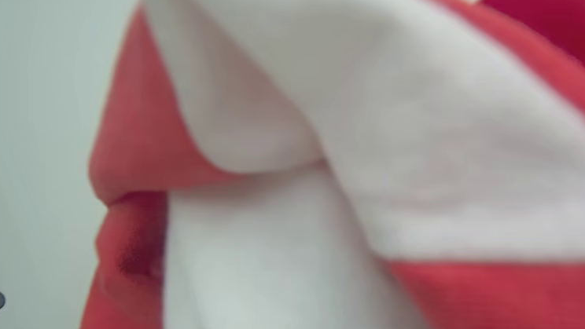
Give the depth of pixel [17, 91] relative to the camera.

785 millimetres

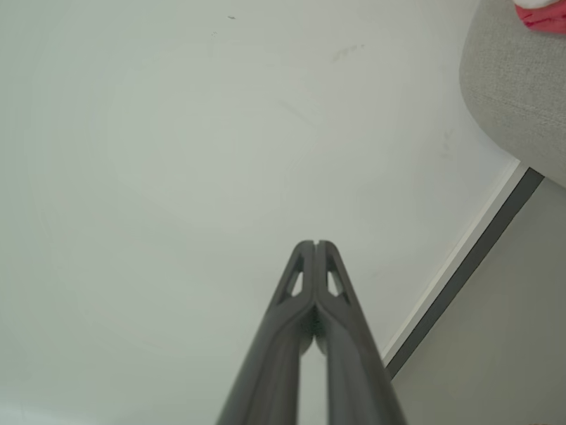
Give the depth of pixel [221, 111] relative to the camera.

553 millimetres

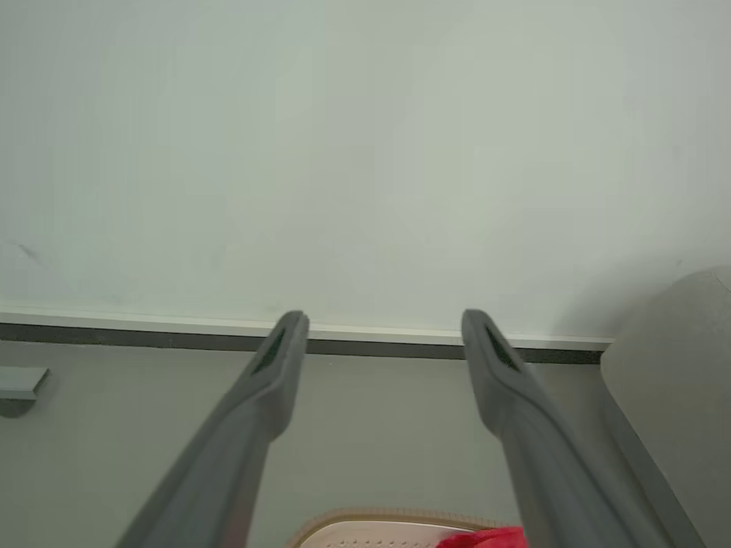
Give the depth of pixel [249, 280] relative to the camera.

601 millimetres

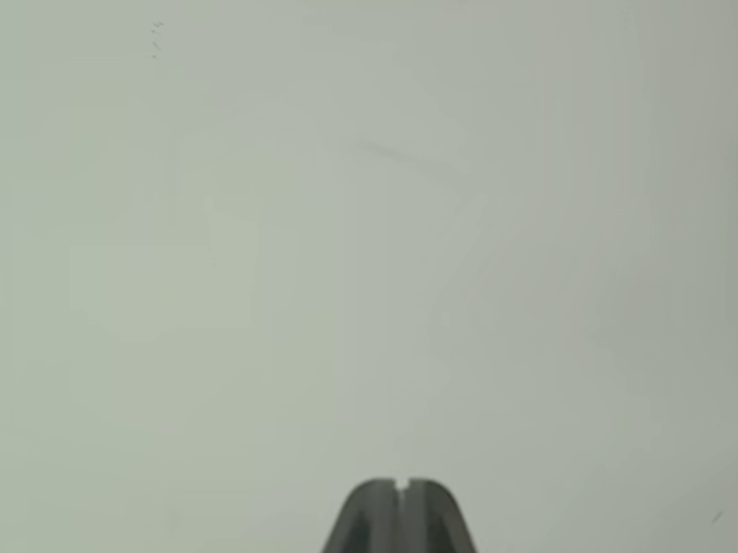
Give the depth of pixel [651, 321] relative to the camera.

585 millimetres

